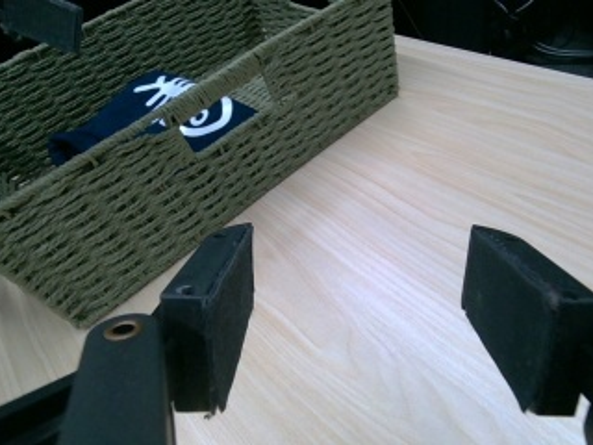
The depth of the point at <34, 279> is 11.2 inches.
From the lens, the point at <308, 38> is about 13.1 inches away.
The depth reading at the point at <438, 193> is 13.0 inches.
